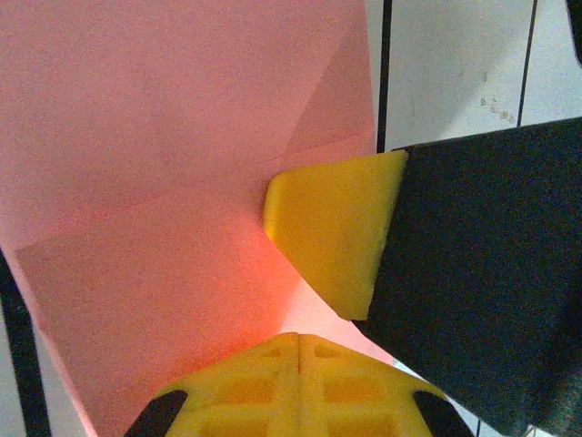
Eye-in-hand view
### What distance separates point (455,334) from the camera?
About 2.4 in.

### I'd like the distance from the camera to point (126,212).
3.0 in or so.

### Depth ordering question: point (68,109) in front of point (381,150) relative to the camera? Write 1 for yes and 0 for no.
1

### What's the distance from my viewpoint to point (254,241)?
The depth is 3.7 in.

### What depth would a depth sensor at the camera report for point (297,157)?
About 3.9 in.

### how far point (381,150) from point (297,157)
Approximately 1.4 in.

